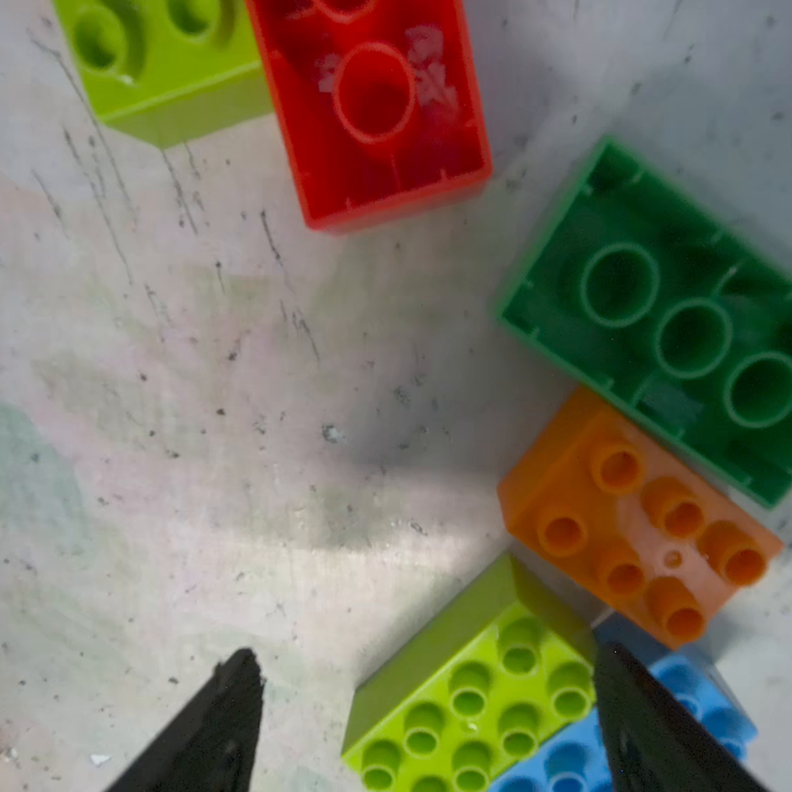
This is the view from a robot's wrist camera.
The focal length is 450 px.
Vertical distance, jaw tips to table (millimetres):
26
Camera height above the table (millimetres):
103
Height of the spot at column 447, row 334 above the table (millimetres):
0
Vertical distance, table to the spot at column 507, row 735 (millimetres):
20
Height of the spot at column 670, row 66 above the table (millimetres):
0
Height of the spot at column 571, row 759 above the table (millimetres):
17
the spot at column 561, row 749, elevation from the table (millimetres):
16
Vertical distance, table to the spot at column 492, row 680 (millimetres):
16
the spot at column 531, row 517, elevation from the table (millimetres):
17
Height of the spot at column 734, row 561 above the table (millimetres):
19
